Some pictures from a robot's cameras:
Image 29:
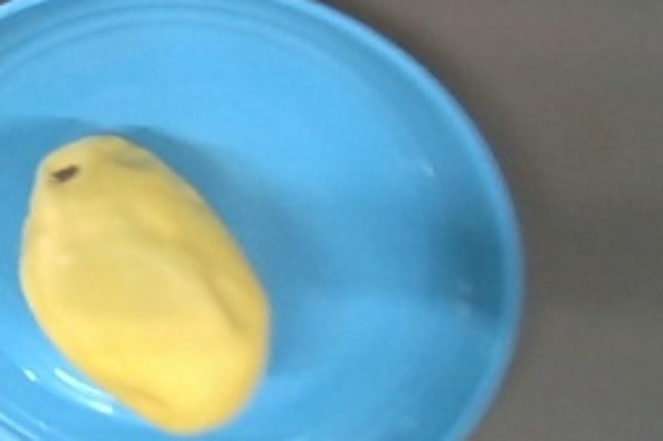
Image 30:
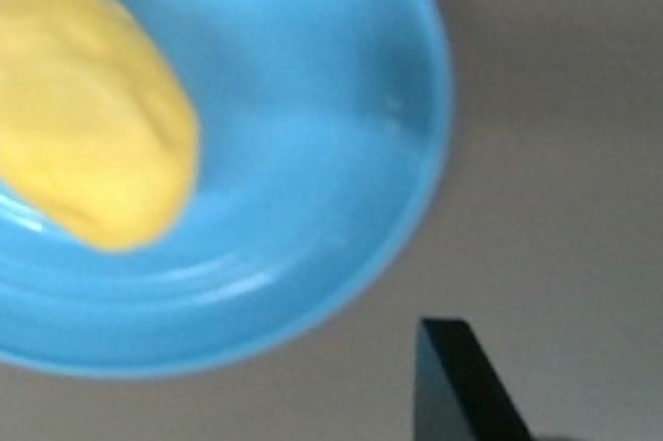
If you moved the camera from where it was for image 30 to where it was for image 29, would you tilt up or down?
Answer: up
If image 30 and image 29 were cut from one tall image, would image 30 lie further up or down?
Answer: down
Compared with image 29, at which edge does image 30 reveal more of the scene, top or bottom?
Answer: bottom
